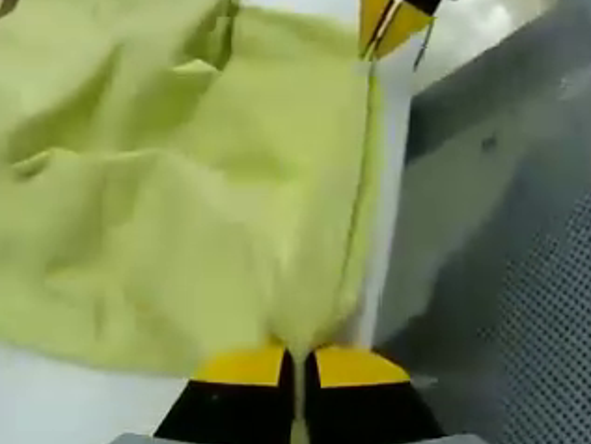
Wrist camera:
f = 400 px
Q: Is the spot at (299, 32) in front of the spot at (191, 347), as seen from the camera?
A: nope
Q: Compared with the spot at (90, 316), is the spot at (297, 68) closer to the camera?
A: nope
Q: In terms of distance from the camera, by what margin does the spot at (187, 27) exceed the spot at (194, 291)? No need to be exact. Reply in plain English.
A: Roughly 5 centimetres farther from the camera.
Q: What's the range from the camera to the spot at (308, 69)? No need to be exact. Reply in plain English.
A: I'd say 26 centimetres.
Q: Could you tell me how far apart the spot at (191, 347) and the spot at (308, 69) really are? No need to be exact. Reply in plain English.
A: Around 20 centimetres, point to point.
